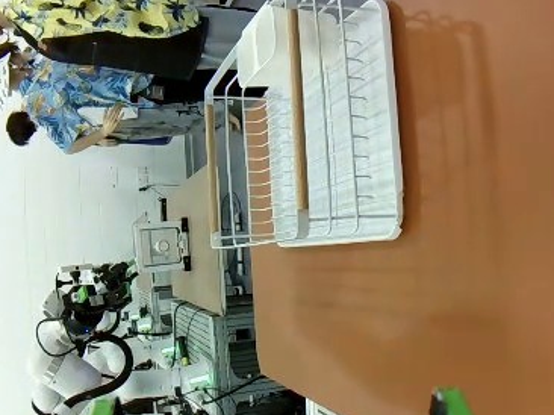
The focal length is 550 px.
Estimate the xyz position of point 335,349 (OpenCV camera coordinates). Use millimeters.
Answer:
(94, 226, 866)

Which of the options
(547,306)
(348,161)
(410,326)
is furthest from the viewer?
(348,161)

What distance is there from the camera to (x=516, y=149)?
49.3cm

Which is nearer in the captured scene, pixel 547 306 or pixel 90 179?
pixel 547 306

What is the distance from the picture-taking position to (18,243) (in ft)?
16.740

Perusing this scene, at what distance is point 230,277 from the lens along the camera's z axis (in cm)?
220.2

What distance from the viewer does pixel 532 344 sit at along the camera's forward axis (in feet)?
1.528

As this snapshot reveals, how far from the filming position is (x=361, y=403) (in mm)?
783

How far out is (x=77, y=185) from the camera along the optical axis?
5465 millimetres

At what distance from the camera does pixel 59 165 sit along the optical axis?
542.6 cm

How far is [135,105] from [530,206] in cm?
240.8

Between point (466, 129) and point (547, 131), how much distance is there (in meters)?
0.119

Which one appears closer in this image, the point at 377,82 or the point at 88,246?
the point at 377,82

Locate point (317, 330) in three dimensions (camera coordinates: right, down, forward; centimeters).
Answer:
(6.9, 21.1, 93.4)

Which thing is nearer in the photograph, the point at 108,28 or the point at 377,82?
the point at 377,82

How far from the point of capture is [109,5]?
1.908m

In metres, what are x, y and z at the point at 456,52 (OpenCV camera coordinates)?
(0.196, -0.176, 0.578)

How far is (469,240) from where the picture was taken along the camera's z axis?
56.0cm

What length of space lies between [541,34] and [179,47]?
1.865 m

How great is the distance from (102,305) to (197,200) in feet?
4.441

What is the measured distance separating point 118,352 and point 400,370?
0.763m

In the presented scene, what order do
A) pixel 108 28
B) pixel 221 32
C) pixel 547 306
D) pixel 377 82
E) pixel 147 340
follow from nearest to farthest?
pixel 547 306, pixel 377 82, pixel 108 28, pixel 221 32, pixel 147 340

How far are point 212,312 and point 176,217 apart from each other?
0.857 m
